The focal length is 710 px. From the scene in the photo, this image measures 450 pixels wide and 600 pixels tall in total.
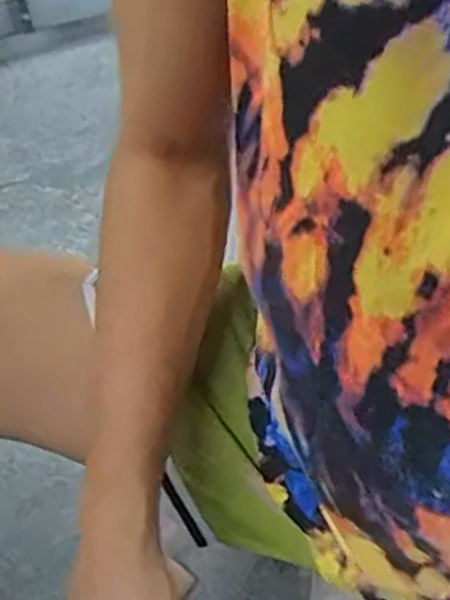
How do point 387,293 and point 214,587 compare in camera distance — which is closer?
point 387,293

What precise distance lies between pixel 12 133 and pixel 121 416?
1106 millimetres

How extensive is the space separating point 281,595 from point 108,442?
37.8cm

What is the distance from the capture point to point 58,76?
1.502 meters

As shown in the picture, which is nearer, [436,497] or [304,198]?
[304,198]

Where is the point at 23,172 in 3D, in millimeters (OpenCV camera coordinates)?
(-362, -229, 1255)

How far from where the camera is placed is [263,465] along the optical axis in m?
0.452

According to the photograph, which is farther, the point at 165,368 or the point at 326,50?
the point at 165,368

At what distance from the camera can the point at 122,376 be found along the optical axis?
0.382m

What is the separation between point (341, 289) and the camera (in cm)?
25.8

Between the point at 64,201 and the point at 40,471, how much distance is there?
0.543 metres

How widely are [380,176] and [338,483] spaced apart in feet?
0.513

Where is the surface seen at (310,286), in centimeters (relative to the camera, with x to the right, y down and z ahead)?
(3.2, -0.5, 27.3)

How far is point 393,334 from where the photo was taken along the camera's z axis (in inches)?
9.84

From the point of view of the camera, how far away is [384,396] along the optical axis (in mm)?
270

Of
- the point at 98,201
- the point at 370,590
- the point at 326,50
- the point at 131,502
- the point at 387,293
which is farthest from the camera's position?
the point at 98,201

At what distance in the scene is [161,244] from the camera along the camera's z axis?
15.53 inches

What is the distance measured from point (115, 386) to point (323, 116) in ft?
0.674

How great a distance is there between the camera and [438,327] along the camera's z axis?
0.242 metres

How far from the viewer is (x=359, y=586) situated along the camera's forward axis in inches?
17.11

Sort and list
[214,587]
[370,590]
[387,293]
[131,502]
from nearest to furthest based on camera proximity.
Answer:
[387,293], [131,502], [370,590], [214,587]

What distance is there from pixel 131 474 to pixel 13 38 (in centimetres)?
144.4

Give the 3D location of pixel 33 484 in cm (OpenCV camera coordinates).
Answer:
(-20.9, 20.0, 77.3)
